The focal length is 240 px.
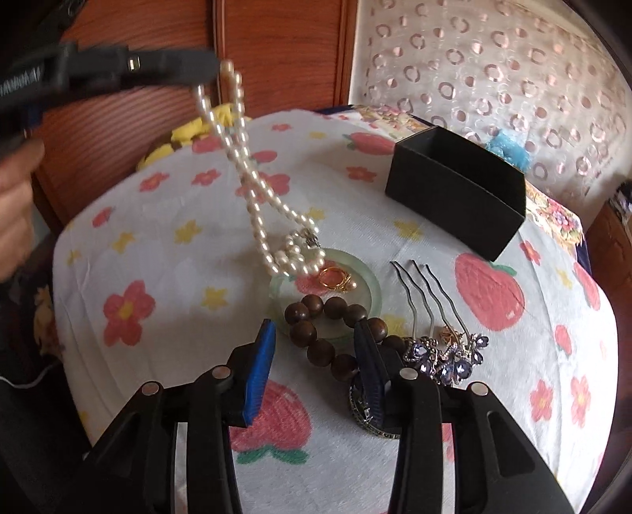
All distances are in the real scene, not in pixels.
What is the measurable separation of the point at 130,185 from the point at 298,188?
0.226m

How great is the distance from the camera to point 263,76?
721 millimetres

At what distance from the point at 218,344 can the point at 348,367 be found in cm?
7.6

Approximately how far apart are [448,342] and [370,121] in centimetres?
113.1

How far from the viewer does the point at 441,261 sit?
17.5 cm

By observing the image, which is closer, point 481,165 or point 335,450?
point 335,450

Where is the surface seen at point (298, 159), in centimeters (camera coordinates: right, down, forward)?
(-1.9, -12.3, 26.0)

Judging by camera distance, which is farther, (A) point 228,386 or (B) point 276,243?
(B) point 276,243

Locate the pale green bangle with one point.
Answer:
[367, 285]

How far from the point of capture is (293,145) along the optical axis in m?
0.285

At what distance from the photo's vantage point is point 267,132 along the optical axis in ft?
1.034

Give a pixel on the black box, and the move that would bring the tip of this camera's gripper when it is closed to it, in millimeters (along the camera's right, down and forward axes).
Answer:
[458,190], offset (114, -98, 34)

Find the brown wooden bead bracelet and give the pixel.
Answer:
(313, 338)

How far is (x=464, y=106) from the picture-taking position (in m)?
1.292

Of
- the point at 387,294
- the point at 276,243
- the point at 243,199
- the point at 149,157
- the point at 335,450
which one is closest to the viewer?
the point at 335,450

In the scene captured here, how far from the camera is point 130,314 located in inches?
5.31

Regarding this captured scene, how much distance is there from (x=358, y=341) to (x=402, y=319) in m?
0.054

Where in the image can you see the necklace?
(253,190)

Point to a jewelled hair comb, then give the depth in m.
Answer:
(446, 371), 0.105 m

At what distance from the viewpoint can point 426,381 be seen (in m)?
0.068

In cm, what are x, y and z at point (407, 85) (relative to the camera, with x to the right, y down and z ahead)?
(75.7, -149.0, 148.1)

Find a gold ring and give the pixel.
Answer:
(336, 278)

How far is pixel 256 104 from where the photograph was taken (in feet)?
2.602
